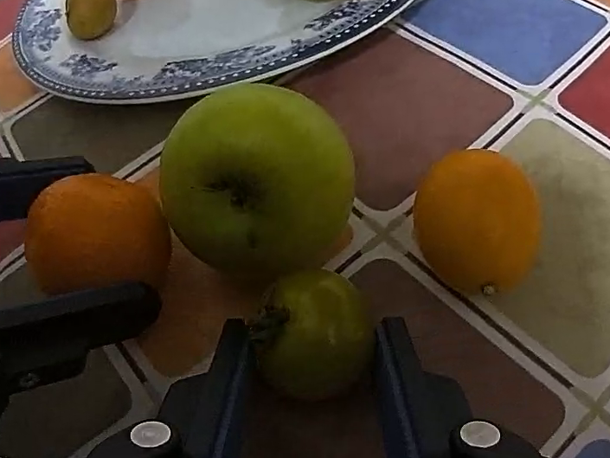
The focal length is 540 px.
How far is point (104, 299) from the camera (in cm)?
11.5
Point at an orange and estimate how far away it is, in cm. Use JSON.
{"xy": [476, 216], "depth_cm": 12.2}
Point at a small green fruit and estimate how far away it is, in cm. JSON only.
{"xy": [91, 6], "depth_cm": 21.9}
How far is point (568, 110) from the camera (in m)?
0.172
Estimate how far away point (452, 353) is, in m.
0.128
